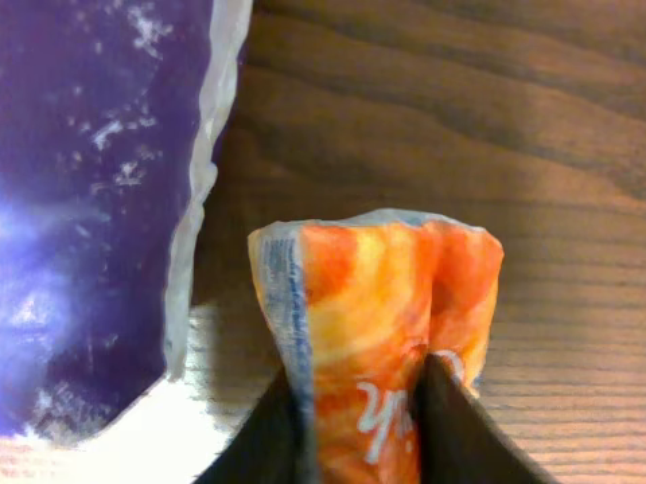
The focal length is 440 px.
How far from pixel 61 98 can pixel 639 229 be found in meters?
0.132

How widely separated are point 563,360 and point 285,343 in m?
0.082

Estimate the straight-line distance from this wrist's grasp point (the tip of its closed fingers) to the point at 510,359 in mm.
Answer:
48

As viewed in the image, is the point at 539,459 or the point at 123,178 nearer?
the point at 123,178

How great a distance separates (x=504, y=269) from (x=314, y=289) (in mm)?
63

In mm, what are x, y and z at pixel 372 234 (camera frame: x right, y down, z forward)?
(9, -1, 74)

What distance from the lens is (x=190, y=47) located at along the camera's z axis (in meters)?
0.063

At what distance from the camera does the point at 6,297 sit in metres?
0.057

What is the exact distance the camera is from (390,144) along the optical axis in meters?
0.109

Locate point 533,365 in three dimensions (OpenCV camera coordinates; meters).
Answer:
(0.057, 0.033, 0.114)

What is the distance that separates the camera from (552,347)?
11.4cm

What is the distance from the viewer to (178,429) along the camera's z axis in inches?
4.41

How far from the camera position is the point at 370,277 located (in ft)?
0.240

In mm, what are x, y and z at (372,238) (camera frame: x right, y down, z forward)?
(8, -1, 74)

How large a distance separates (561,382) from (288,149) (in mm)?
96

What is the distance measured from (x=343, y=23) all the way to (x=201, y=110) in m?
0.055

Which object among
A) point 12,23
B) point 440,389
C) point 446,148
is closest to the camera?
point 12,23

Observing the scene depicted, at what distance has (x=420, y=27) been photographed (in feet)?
0.351

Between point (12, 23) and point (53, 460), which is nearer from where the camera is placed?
point (12, 23)

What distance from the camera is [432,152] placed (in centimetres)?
10.9

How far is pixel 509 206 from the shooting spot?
0.111 meters

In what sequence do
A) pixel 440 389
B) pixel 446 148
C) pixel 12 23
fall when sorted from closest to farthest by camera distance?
1. pixel 12 23
2. pixel 440 389
3. pixel 446 148

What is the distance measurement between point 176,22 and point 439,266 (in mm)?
58

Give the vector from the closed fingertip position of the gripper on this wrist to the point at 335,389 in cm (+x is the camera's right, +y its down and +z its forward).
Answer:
(-0.4, -0.9, -1.9)

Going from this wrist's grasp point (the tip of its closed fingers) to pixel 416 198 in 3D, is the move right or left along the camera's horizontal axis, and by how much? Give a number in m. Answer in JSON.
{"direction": "right", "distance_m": 0.018}

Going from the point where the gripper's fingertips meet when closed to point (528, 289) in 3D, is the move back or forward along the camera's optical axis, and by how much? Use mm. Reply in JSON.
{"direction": "forward", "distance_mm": 18}
